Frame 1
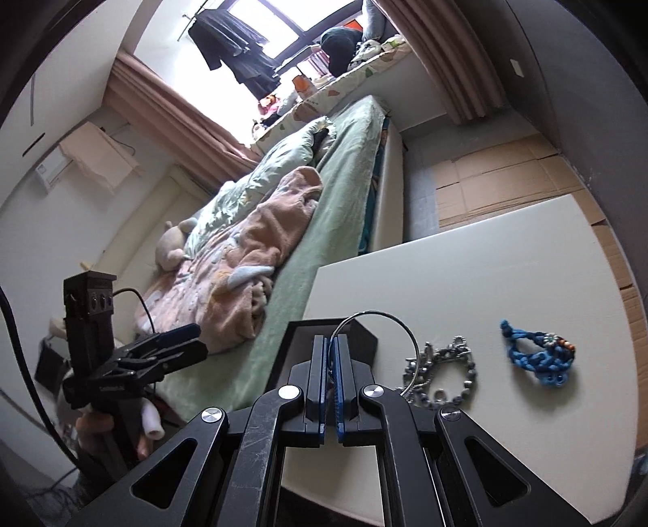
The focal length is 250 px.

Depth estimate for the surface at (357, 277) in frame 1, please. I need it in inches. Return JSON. {"result_in": 15.0}
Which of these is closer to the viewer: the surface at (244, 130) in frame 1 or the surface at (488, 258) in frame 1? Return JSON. {"result": "surface at (488, 258) in frame 1"}
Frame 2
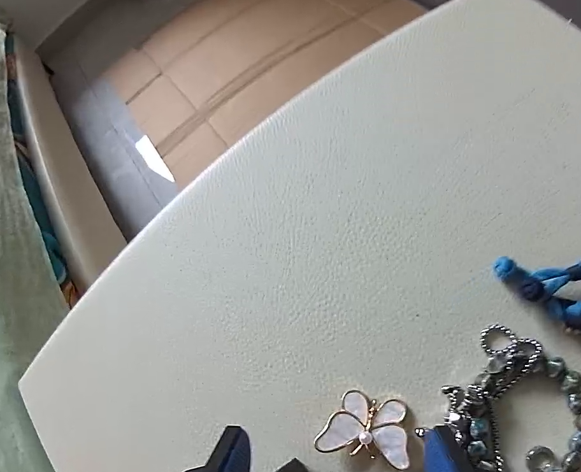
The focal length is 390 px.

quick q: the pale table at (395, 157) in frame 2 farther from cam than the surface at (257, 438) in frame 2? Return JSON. {"result": true}
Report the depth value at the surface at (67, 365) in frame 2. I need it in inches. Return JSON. {"result_in": 8.0}
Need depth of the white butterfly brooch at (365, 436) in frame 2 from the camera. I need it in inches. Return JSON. {"result_in": 5.7}
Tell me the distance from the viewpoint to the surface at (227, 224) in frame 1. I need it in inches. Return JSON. {"result_in": 42.8}
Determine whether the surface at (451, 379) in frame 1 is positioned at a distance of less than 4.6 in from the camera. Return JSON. {"result": false}
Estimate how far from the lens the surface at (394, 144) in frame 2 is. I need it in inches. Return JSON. {"result_in": 7.4}
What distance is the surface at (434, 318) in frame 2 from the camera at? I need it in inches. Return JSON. {"result_in": 6.1}
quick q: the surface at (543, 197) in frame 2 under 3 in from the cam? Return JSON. {"result": false}
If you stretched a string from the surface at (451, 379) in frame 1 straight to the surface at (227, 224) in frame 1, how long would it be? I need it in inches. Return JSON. {"result_in": 44.0}
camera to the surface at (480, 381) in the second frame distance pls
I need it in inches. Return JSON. {"result_in": 5.4}
